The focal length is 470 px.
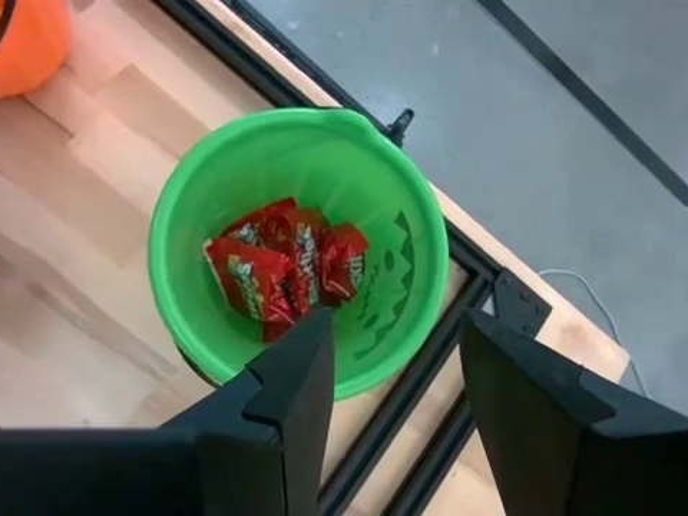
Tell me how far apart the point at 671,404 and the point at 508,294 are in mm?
1394

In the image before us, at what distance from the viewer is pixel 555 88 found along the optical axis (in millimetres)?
1476

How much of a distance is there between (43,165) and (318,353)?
37.0 centimetres

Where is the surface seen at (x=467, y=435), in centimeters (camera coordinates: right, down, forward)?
(10.3, 14.7, 38.5)

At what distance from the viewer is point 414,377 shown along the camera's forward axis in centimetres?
38.4

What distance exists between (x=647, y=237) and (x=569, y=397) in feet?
5.596

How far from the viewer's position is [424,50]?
1.394 m

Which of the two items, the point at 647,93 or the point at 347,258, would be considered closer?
the point at 347,258

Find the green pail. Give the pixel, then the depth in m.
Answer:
[357,187], 0.325 m

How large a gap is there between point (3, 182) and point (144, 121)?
0.363ft

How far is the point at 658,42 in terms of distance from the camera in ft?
5.245

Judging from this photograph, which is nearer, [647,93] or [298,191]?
[298,191]

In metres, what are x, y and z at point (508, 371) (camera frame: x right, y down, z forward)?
(0.028, 0.019, 0.078)

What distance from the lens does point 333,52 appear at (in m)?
1.331

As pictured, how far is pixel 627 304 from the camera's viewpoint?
141.9cm

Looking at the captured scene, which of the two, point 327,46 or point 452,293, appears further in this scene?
point 327,46

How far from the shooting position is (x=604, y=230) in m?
1.440

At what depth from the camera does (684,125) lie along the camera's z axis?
1.569 m
